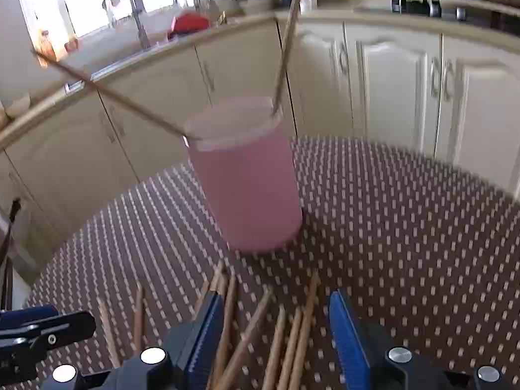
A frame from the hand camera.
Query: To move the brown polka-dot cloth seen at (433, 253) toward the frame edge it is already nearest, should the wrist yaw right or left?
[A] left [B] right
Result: A
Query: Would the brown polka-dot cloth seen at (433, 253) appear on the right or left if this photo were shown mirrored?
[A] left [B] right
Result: A
